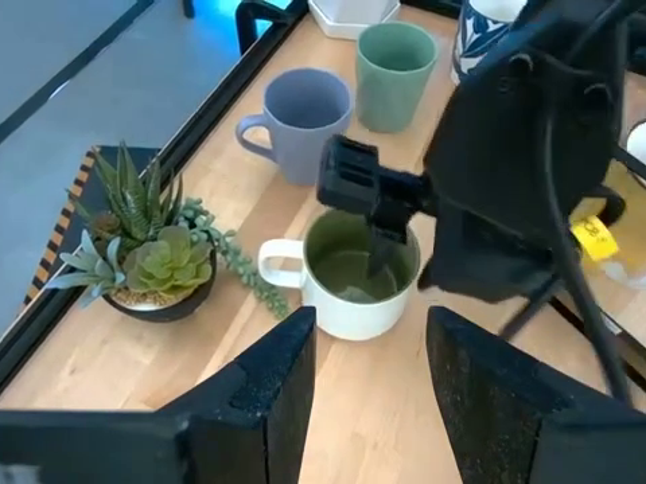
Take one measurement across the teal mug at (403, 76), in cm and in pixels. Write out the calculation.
Actual span ~ 7.7 cm
Endpoints: (357, 75), (429, 77)
Span in pixels = sqrt((429 - 357)**2 + (77 - 75)**2) = 72 px
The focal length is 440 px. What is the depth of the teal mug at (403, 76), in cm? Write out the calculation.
Depth = focal length * actual span / span in pixels = 440 * 7.7 / 72 = 47.1 cm
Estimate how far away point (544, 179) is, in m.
0.17
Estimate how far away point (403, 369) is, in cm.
39.6
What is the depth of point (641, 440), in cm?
4.1
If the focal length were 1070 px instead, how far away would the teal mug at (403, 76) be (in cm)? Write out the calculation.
Depth = focal length * actual span / span in pixels = 1070 * 7.7 / 72 = 114.4 cm
